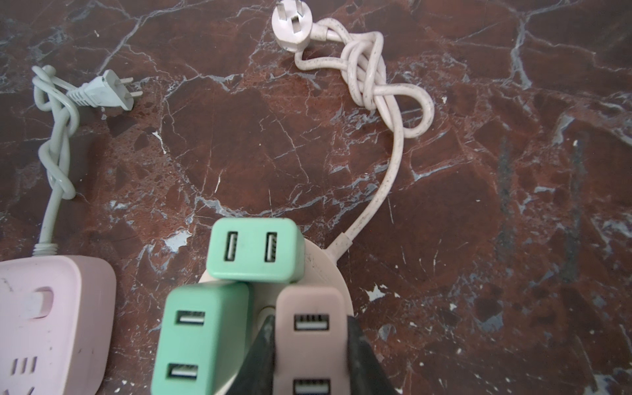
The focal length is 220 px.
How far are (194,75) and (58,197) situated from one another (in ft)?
0.502

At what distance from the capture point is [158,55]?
0.777 feet

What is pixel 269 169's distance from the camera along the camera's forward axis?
0.626 ft

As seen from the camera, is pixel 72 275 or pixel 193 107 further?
pixel 193 107

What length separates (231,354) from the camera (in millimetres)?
100

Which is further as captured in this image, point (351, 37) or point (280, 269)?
point (351, 37)

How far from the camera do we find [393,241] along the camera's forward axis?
6.57 inches

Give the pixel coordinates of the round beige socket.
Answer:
(330,273)

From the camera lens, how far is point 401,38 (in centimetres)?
21.8

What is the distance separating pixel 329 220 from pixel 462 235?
0.099m

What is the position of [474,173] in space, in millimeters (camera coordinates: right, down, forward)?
(133, -19, 176)

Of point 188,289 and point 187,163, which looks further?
point 187,163

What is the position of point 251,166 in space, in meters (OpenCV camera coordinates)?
(-0.049, -0.026, 0.193)

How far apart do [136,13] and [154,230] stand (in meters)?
0.248

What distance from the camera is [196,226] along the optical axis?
0.596ft

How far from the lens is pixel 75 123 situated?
20.1 centimetres

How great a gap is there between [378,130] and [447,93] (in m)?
0.071

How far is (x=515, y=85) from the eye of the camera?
0.195 m
